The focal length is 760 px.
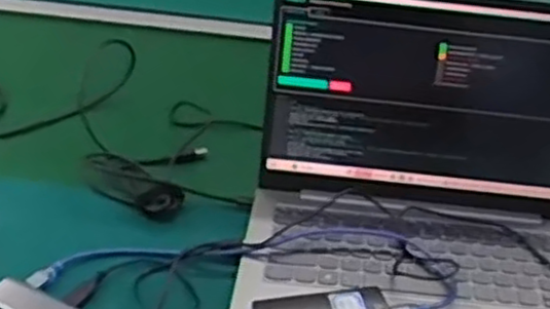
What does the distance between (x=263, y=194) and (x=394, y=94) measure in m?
0.156

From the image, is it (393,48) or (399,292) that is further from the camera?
(393,48)

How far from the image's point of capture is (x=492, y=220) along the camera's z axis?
69.4 cm

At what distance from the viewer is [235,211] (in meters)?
0.724

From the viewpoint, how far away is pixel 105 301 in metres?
0.627

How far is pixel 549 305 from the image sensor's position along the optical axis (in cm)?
61.0

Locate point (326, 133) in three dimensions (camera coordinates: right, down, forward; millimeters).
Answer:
(49, -20, 726)

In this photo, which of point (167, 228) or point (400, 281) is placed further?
point (167, 228)

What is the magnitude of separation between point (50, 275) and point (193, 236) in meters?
0.124

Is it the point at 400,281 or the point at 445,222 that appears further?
the point at 445,222

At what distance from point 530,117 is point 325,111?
191mm

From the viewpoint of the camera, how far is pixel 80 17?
111.0 cm

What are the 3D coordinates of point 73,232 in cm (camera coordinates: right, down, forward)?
(-18.3, 7.2, 71.0)

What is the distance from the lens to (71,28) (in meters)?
1.091

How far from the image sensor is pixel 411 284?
2.047 ft

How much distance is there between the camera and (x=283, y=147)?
73.6cm

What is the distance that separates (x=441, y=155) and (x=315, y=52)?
15.3cm

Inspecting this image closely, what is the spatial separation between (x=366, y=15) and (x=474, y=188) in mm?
193

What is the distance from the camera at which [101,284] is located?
0.641 m

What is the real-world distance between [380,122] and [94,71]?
1.101 ft

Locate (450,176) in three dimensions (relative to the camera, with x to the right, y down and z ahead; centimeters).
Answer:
(16.7, 2.0, 71.2)
